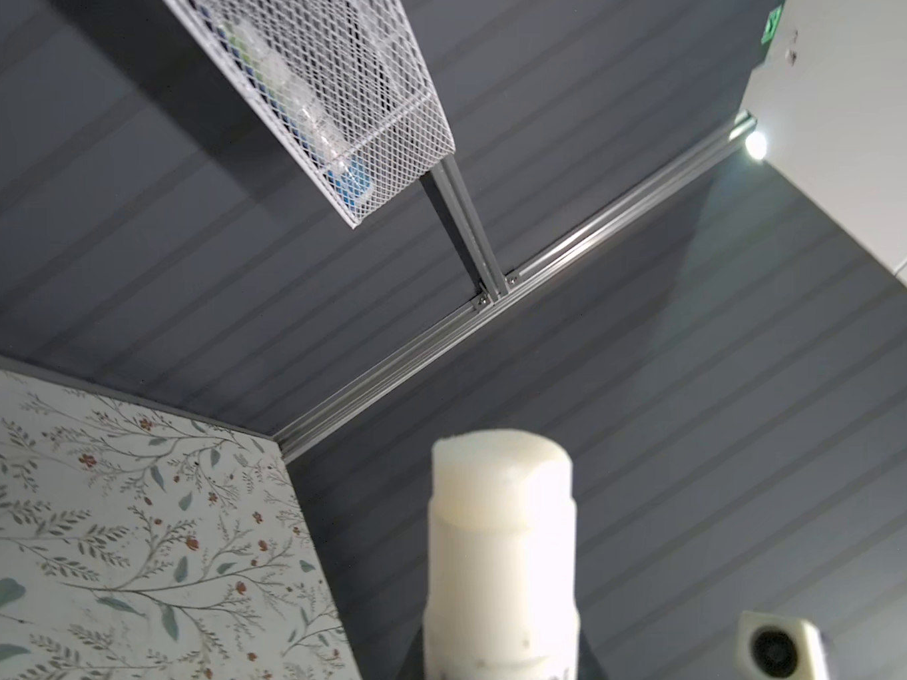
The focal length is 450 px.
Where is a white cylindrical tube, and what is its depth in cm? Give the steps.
Position in the image: (499, 620)
Edge pixels: (425, 612), (577, 612)
Apparent size = 577 - 425 = 152 px
Physical size ~ 2.3 cm
Distance from the camera = focal length * physical size / apparent size = 450 * 2.3 / 152 = 6.8 cm
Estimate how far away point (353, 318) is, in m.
0.658
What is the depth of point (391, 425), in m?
0.774
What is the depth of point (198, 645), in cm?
44.1
